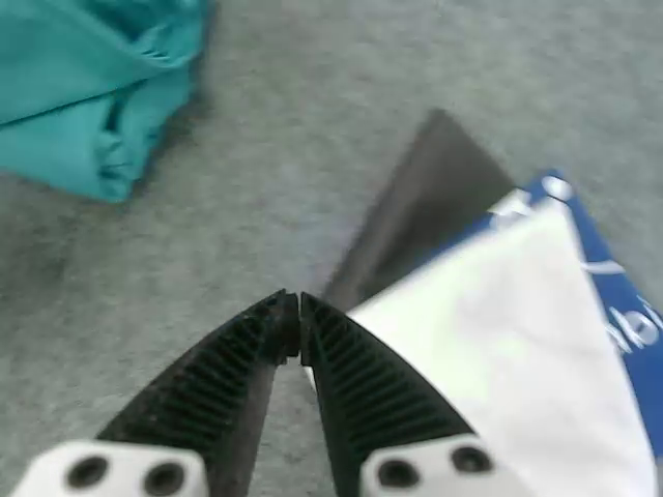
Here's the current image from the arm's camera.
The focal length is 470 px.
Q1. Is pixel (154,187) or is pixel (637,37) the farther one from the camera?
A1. pixel (637,37)

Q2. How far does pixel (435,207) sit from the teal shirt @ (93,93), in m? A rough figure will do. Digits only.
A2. 0.18

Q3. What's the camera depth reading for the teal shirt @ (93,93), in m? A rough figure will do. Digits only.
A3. 0.22

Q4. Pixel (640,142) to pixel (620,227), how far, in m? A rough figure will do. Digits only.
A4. 0.05

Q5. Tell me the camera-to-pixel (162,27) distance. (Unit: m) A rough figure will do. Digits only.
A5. 0.22

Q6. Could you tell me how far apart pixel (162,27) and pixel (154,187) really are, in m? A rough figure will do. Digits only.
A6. 0.08

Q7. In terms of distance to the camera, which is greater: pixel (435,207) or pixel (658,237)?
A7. pixel (658,237)

